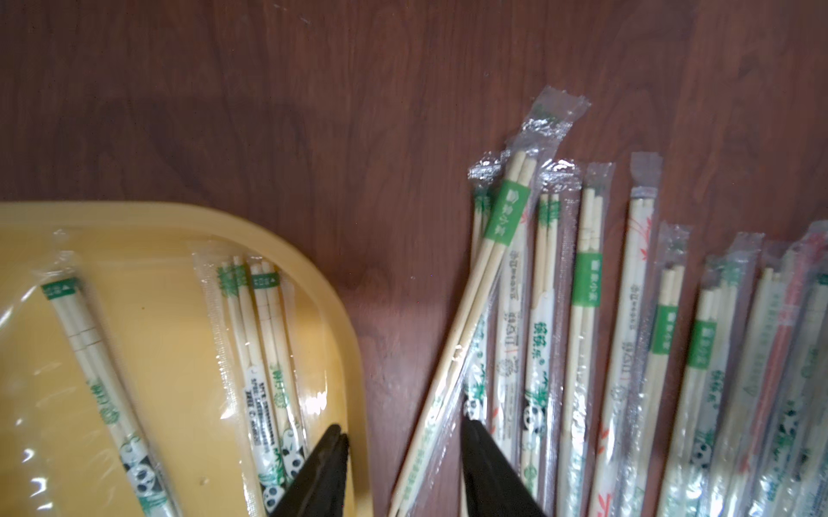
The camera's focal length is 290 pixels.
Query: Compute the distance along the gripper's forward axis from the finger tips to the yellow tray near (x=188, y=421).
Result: 3.4 cm.
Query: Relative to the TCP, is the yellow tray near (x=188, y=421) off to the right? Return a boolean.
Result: False
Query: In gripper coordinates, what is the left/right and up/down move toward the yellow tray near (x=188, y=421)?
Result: 11.2 cm to the left / 4.5 cm down.
